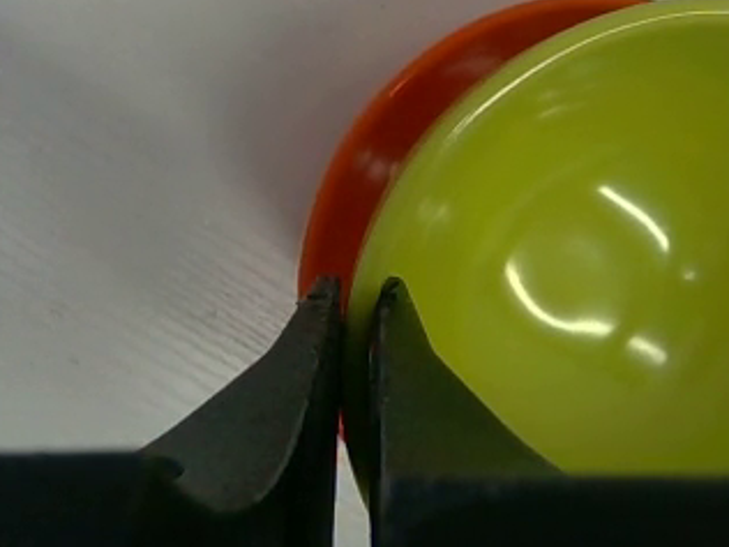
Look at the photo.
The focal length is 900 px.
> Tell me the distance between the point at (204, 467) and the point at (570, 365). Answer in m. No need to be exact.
0.12 meters.
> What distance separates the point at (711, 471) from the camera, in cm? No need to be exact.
18 centimeters.
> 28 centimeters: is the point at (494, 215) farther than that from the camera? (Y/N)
N.
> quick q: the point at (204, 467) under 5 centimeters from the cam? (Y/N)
N.
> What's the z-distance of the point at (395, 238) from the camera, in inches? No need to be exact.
5 inches.
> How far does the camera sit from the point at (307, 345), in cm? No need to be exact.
12 centimeters.
